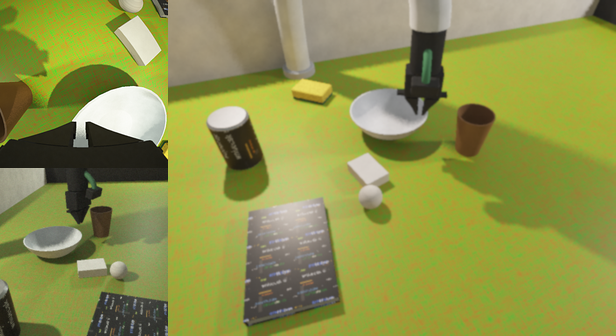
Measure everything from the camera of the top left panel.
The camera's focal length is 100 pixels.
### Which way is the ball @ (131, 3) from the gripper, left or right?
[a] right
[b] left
[a]

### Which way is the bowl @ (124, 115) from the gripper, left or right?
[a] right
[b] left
[a]

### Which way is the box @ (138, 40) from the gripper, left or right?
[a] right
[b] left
[a]

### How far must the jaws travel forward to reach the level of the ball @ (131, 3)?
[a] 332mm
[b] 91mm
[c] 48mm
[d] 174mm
[c]

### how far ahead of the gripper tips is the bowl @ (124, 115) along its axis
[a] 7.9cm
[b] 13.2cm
[a]

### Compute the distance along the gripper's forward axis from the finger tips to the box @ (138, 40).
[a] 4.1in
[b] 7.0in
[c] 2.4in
[c]

